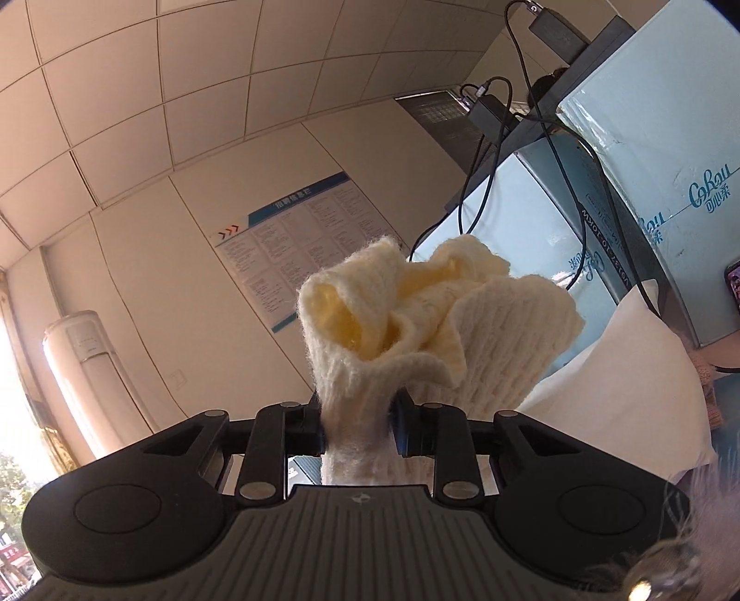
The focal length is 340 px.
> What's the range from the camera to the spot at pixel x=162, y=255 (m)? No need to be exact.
1.90 m.
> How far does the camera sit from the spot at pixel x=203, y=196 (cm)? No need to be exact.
212 cm.
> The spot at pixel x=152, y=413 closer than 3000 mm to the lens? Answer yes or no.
Yes.
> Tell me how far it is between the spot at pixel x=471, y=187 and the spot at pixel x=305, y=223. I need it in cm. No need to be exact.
204 cm.
